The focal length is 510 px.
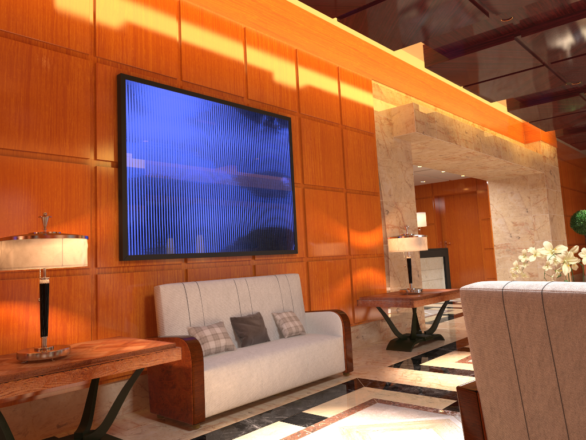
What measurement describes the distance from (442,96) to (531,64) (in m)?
2.52

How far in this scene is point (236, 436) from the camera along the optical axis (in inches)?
125

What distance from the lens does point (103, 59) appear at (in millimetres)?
3936

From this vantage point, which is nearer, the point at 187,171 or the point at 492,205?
the point at 187,171

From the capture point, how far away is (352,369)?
460 centimetres

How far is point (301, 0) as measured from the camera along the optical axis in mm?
4375

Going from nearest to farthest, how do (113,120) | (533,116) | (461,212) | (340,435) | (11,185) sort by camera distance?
(340,435) < (11,185) < (113,120) < (533,116) < (461,212)

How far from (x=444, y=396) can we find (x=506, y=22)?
3740 mm

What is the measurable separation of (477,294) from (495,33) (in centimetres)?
451

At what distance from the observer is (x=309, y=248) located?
5519 millimetres

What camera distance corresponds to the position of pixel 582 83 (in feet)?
24.1

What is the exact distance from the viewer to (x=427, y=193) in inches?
589

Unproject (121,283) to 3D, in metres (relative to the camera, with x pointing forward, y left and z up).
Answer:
(3.81, 1.29, -0.63)

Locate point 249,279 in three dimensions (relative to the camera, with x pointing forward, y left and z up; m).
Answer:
(4.46, 0.38, -0.70)

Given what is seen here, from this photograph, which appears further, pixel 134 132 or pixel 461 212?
pixel 461 212

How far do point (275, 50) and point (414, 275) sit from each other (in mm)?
3779

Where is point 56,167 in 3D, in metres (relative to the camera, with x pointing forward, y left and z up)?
(3.54, 1.65, 0.22)

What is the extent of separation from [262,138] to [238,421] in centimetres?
268

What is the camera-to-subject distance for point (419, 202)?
1511cm

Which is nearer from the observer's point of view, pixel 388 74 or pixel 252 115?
pixel 252 115

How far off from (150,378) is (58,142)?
179 cm

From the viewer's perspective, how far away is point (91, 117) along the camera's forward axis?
12.5ft

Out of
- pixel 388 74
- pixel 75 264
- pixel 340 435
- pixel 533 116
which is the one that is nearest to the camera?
pixel 75 264
